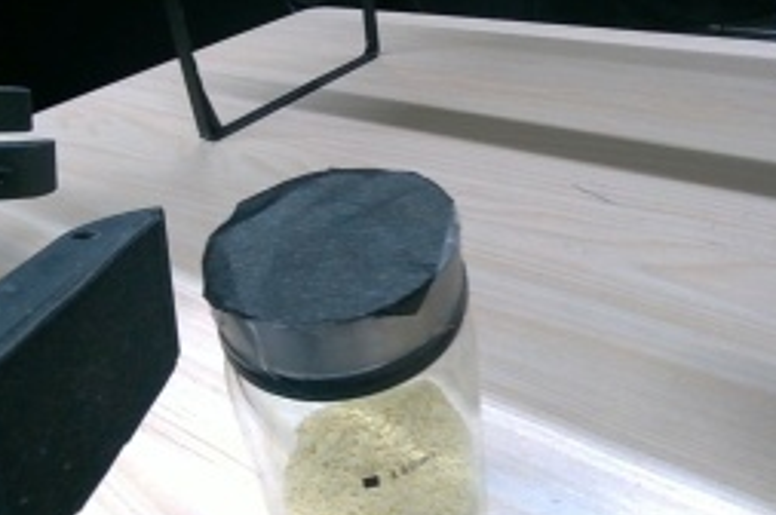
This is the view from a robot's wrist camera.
[INFO] the black lid at (335, 292) depth (from camera) (centimetres): 12.6
[INFO] the black lid at (335, 292) width, estimated (centimetres): 4.9
